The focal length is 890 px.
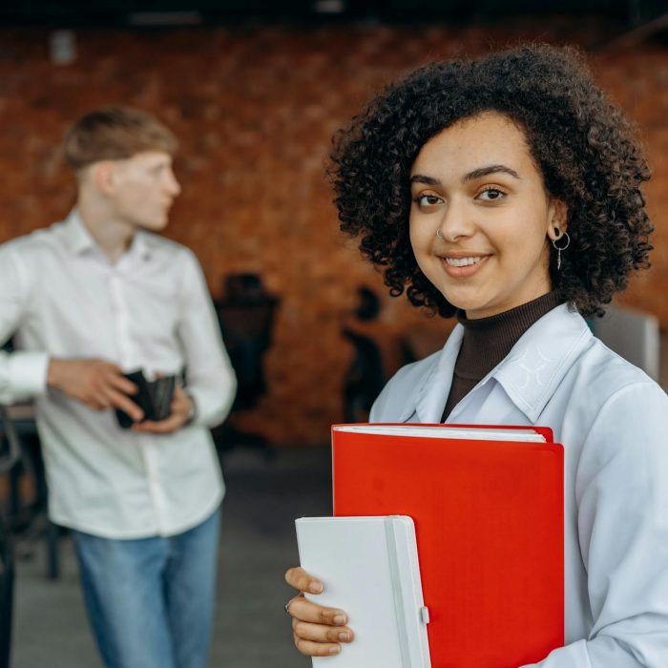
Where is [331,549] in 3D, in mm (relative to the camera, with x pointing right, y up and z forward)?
(-3, -236, 977)

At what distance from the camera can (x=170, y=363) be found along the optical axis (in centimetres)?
233

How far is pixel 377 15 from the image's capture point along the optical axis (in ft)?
21.6

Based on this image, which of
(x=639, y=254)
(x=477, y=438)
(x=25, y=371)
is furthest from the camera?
(x=25, y=371)

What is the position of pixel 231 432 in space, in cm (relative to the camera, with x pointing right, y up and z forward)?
(-72, -69, 623)

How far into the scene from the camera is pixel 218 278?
6.96 meters

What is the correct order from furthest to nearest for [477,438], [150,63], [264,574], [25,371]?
[150,63]
[264,574]
[25,371]
[477,438]

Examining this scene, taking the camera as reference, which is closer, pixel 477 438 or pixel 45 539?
pixel 477 438

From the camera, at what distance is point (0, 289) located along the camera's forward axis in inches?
84.4

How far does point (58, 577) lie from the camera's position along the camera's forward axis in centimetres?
421

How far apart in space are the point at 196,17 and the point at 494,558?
251 inches

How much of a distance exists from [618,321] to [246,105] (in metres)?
5.03

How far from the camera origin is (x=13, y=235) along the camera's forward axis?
22.4 ft

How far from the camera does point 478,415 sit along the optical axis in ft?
3.58

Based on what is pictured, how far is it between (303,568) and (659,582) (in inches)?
14.9

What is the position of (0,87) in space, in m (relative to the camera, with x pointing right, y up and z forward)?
(-2.51, 1.86, 6.71)

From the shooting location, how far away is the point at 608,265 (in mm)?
1197

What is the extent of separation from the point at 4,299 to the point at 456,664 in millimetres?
1565

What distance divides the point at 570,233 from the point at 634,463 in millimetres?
375

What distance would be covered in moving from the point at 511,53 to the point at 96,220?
1.38 meters

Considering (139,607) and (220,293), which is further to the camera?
(220,293)

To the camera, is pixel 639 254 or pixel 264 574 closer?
pixel 639 254

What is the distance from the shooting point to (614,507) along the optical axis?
90cm
